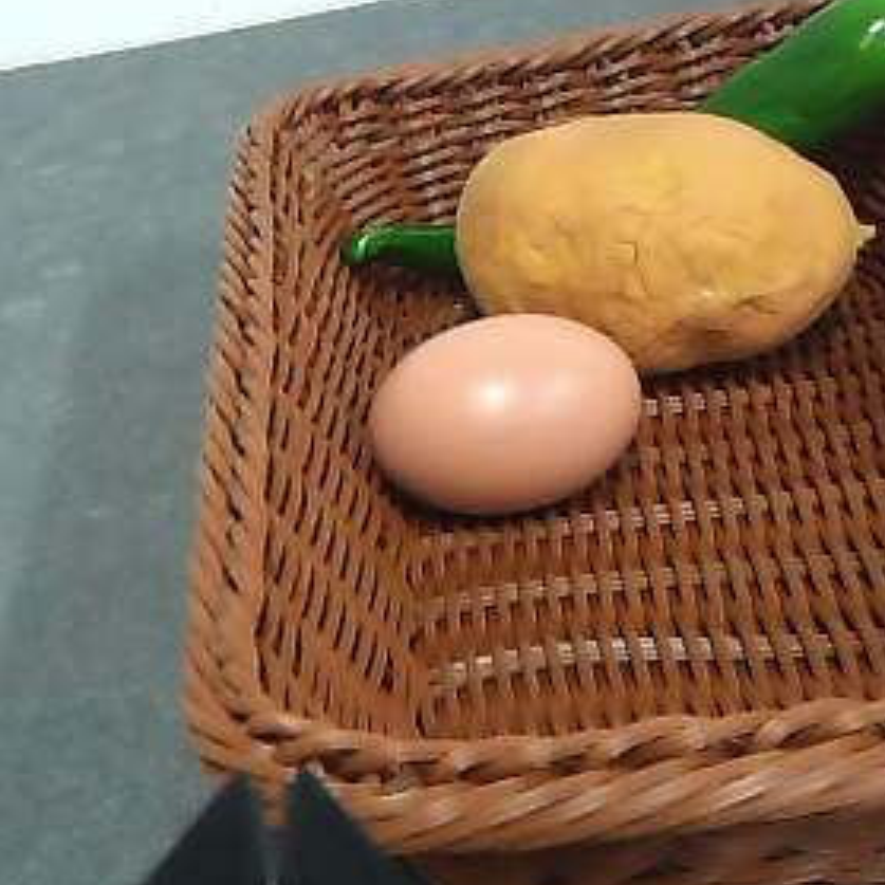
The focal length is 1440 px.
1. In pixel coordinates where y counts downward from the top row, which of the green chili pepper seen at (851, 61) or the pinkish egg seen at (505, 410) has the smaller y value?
The green chili pepper.
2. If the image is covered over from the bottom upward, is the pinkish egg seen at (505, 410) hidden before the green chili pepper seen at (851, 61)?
Yes.
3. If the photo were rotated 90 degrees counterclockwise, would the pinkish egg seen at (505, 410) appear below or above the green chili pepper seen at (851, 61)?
Below.
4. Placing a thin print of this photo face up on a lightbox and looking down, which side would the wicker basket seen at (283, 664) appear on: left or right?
Left.
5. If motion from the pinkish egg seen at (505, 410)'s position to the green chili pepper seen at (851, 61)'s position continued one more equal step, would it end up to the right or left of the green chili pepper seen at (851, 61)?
Right.
